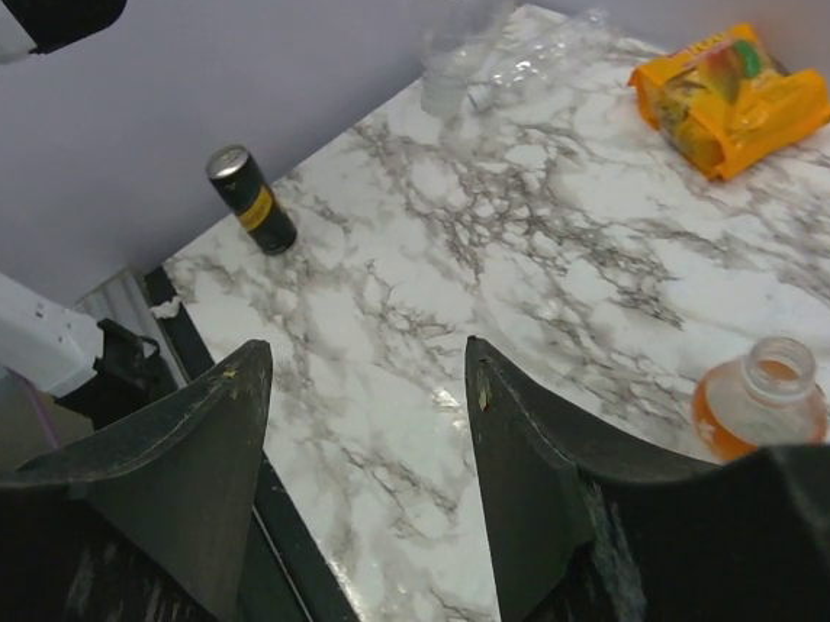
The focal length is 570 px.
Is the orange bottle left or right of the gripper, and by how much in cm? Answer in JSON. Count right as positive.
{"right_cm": 18.5}
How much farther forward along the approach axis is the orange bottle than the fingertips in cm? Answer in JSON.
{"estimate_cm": 4.8}
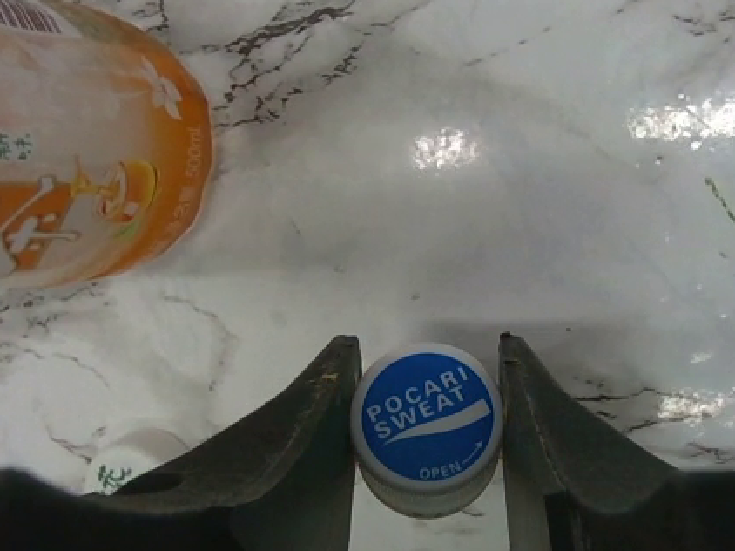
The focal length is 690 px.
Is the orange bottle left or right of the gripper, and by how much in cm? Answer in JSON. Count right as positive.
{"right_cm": -6.6}
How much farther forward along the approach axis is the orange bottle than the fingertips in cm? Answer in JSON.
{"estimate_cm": 1.5}
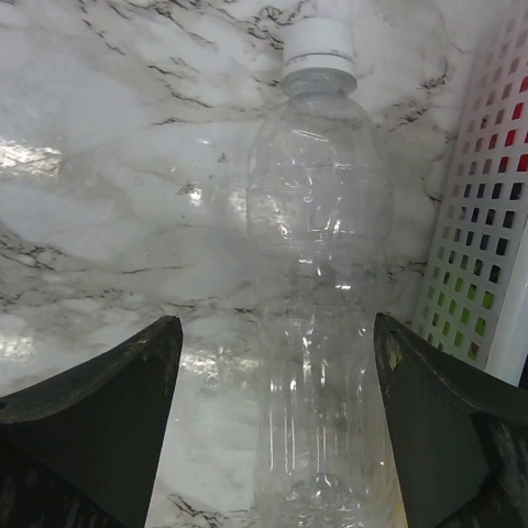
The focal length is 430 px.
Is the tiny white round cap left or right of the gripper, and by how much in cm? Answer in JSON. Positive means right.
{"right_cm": 1.7}
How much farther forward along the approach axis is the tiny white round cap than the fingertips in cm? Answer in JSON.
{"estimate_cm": 9.7}
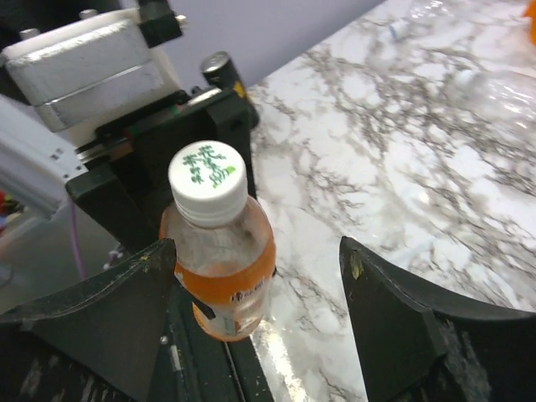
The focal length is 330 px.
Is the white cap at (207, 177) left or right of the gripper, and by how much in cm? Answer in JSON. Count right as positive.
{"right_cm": -1.7}
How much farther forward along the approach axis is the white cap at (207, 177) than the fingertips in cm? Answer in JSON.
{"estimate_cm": 0.6}
